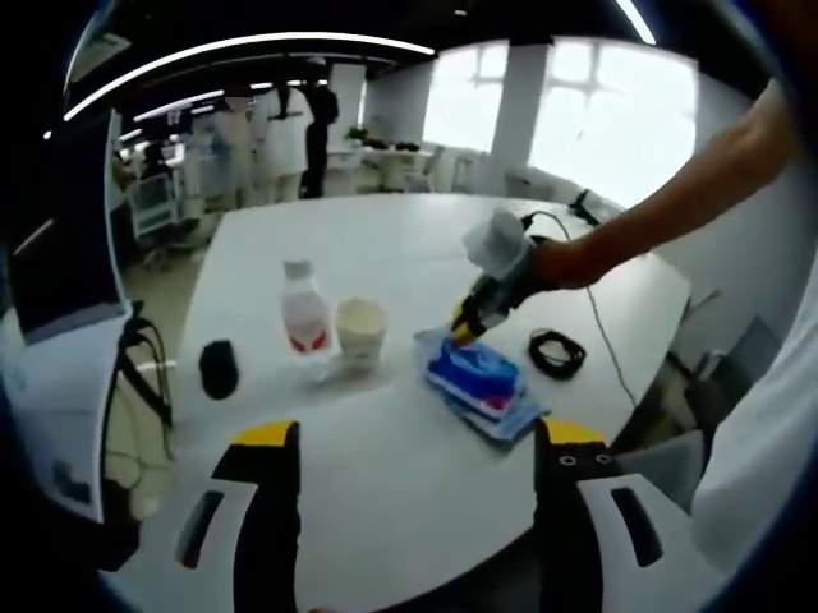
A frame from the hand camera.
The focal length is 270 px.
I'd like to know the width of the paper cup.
6.1cm.
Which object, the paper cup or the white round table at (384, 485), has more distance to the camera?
The paper cup.
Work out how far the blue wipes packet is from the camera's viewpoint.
34.8cm.
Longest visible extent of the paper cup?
9.4cm.
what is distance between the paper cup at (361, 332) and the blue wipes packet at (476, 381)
16.4cm.
